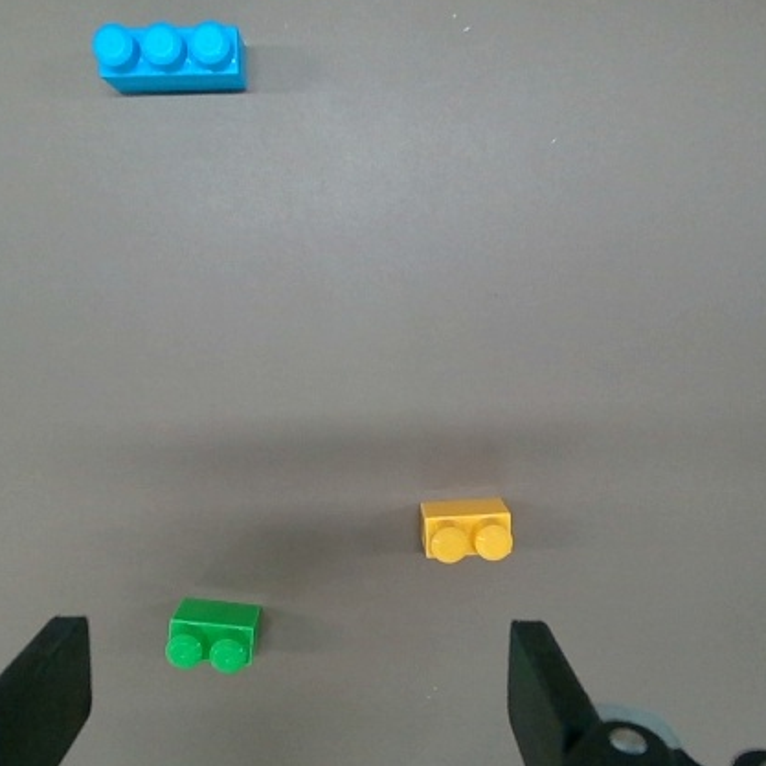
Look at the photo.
Depth to the green two-stud brick located at [215, 636], please. Use centimeters. Digits only.
52.4
Depth to the yellow block located at [469, 529], please. Use centimeters. Digits only.
51.4
Depth to the blue three-stud brick located at [171, 57], please. Use centimeters. Digits only.
46.8
Can the hand, opened 4 cm, get around the green two-stud brick located at [215, 636]?
no
I'd like to know the width of the yellow block located at [469, 529]. Use centimeters. Digits only.
4.2
Compute the real length of the yellow block located at [469, 529]. Use centimeters. Digits only.
6.4
